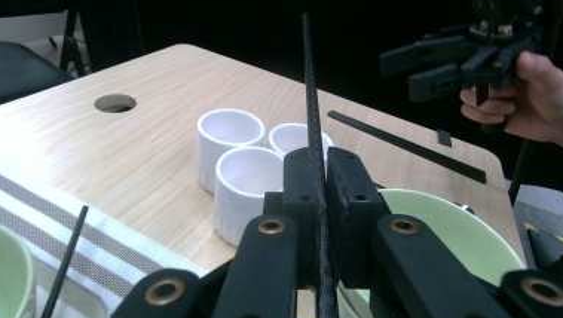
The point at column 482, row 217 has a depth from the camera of 0.374 m.
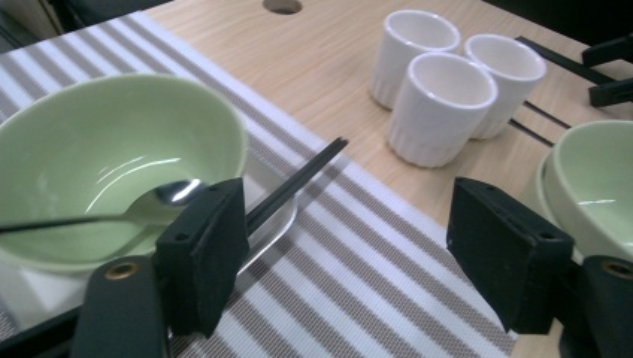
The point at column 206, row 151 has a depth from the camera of 0.213 m.
